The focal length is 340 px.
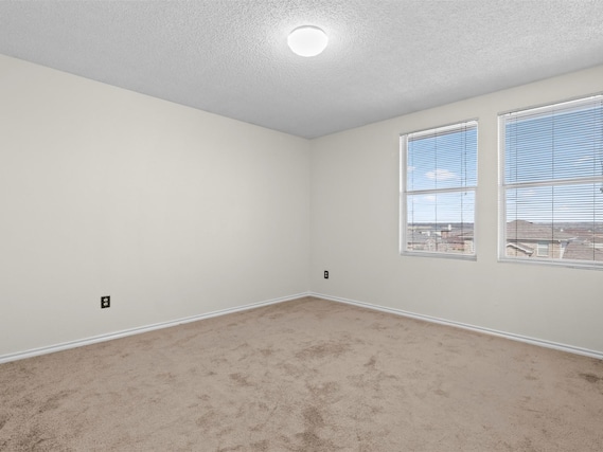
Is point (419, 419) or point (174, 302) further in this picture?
point (174, 302)

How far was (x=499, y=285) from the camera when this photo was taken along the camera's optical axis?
347 centimetres

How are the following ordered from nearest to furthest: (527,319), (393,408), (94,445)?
(94,445) → (393,408) → (527,319)

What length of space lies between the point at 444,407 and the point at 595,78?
3054 mm

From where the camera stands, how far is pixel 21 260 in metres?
2.90

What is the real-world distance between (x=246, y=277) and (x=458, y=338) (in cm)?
267

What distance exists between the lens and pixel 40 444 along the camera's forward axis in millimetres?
1775

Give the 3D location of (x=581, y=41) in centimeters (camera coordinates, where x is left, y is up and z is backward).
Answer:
(-212, 140, -253)

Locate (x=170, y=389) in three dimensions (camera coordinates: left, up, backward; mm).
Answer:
(912, -1134, -2357)

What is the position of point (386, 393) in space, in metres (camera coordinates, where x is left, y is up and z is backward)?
(-0.58, -1.14, -2.28)

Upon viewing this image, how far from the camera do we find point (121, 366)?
8.94 ft

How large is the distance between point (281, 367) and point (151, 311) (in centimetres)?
179

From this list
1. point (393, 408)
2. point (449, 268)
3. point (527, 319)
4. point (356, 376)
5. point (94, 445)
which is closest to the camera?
point (94, 445)

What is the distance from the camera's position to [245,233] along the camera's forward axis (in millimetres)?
4611

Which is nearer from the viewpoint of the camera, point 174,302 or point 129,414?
point 129,414

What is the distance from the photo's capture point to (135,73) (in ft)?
10.3

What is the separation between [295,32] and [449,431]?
271 centimetres

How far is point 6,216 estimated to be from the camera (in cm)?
283

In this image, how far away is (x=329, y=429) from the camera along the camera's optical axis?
1.89 metres

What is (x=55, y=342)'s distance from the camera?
121 inches

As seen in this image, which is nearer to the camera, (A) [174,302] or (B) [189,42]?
(B) [189,42]

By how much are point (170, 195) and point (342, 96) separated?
7.30 ft

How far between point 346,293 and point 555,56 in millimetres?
3526
